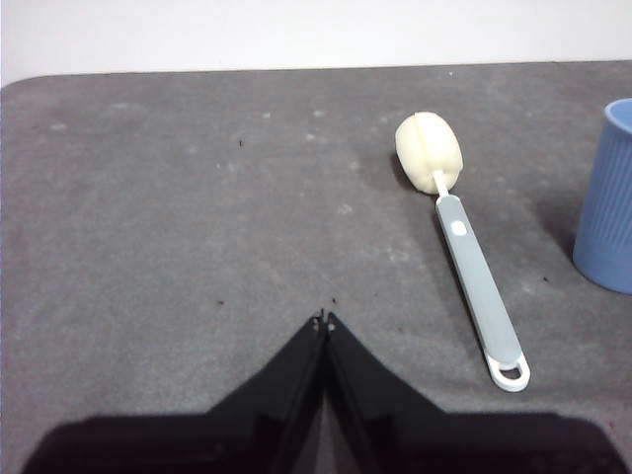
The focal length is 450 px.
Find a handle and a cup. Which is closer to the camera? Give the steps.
Handle: pixel (497, 335), depth ≈ 25.1 cm
Cup: pixel (602, 252), depth ≈ 29.1 cm
Depths: 25.1 < 29.1
Closer to the camera: handle
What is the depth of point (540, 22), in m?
0.67
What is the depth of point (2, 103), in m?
0.57
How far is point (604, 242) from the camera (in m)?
0.29
